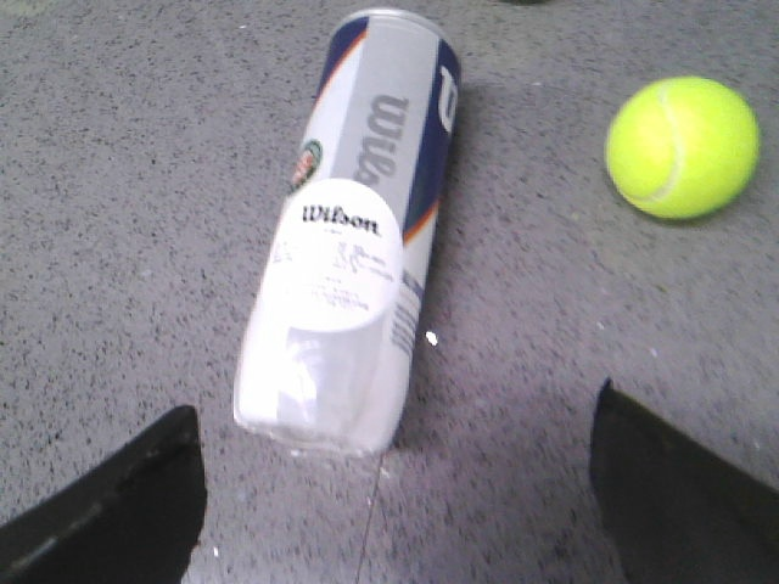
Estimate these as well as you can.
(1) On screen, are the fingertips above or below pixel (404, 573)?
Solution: Above.
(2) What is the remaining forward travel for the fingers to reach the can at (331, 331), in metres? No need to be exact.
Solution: 0.12 metres.
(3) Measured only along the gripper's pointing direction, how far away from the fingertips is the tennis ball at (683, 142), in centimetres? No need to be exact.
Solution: 18 centimetres.
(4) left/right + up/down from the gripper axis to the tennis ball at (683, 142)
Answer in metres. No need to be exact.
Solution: Right by 0.13 metres / up by 0.03 metres.
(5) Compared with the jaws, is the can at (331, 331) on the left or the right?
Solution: Left.
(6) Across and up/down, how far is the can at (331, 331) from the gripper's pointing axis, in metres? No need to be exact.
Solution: Left by 0.03 metres / down by 0.03 metres.
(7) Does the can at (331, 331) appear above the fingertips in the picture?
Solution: Yes.
